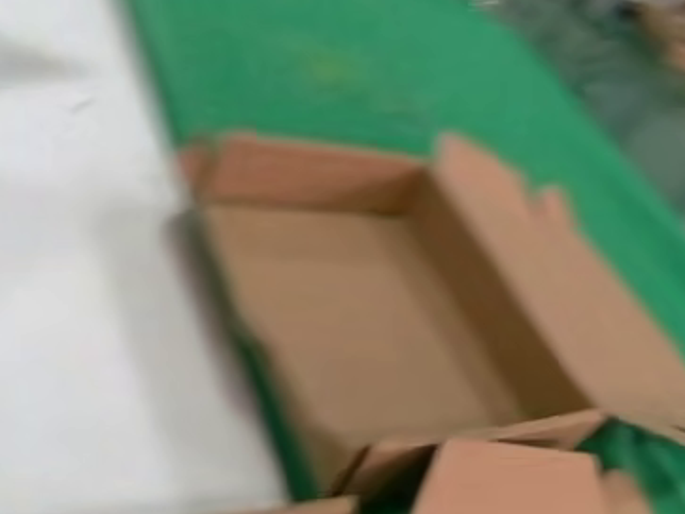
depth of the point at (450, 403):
47.5 cm.
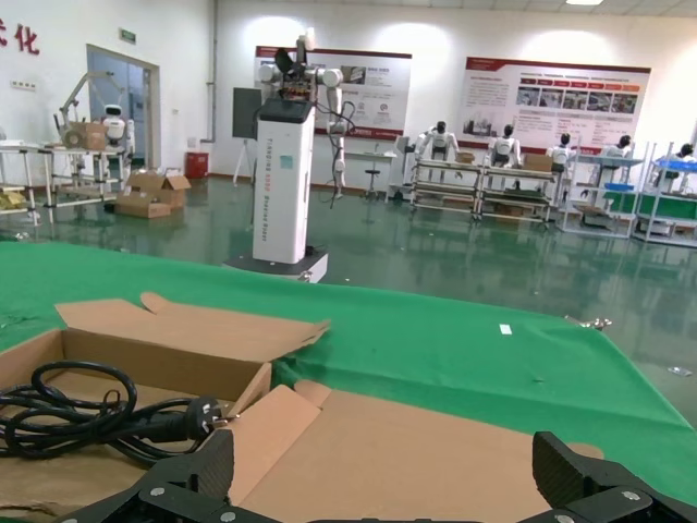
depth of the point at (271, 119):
242.2 cm.
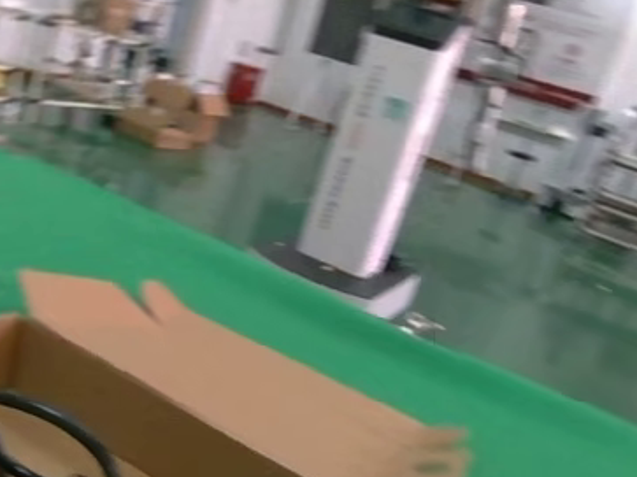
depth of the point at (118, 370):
39.8 cm.
